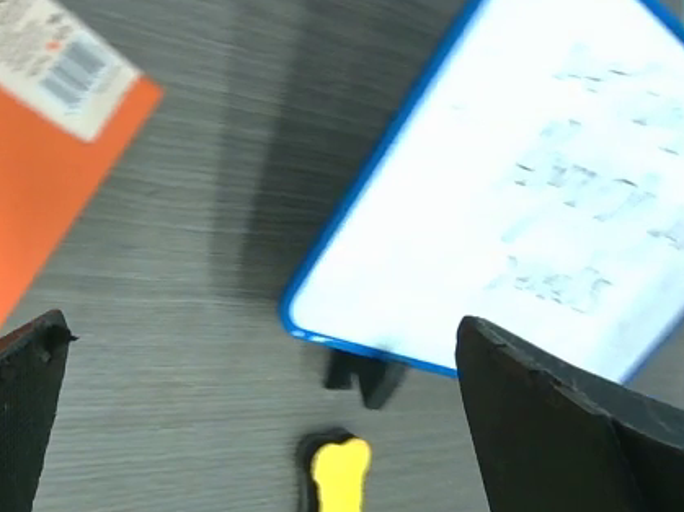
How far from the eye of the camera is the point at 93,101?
0.828ft

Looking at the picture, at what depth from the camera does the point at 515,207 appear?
1.066 ft

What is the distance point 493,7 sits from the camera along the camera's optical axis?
0.26 m

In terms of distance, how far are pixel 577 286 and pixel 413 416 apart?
0.13 m

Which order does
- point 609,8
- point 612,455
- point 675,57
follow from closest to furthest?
1. point 612,455
2. point 609,8
3. point 675,57

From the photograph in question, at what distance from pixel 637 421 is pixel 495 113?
0.713 ft

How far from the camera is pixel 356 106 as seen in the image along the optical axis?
0.36m

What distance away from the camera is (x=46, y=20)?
23.7 cm

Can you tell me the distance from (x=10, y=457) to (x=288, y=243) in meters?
0.24

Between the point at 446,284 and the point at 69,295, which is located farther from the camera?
the point at 446,284

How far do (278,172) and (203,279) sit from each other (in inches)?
2.69

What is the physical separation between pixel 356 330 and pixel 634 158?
169 millimetres

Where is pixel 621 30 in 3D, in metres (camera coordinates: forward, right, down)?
(0.290, 0.122, -0.100)

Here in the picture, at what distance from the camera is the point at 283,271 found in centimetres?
34.1

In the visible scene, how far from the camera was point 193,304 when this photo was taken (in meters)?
0.31

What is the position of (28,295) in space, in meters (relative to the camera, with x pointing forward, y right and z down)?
(0.264, -0.135, 0.017)

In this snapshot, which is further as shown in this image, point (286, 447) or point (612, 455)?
point (286, 447)

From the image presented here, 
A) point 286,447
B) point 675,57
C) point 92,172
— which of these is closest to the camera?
point 92,172

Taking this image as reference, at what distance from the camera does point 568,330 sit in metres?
0.41

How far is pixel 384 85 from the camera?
0.37 metres

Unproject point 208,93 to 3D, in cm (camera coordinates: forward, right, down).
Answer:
(30.3, -6.5, -7.8)

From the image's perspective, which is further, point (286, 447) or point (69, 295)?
point (286, 447)

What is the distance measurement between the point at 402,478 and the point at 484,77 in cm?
25.7
